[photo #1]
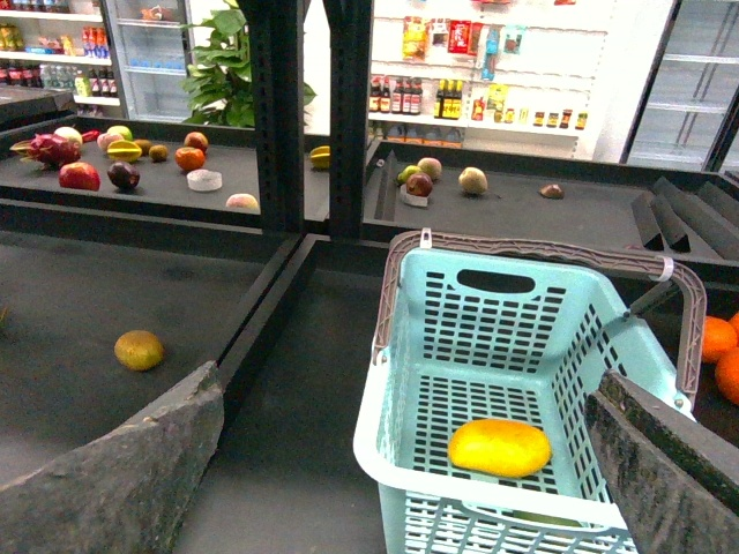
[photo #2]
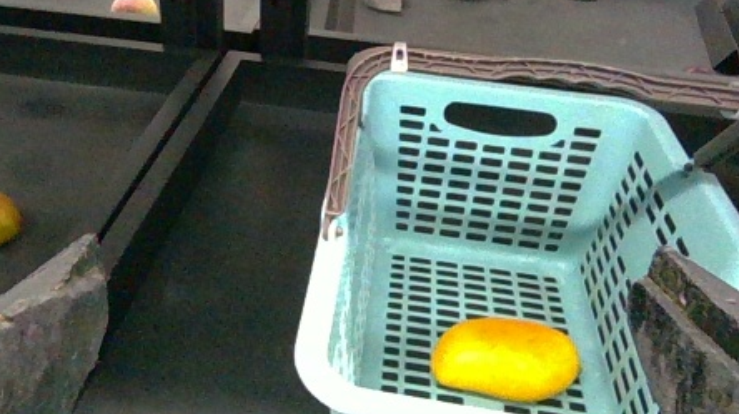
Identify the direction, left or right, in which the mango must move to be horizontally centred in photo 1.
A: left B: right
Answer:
A
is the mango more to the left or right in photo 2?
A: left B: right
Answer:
B
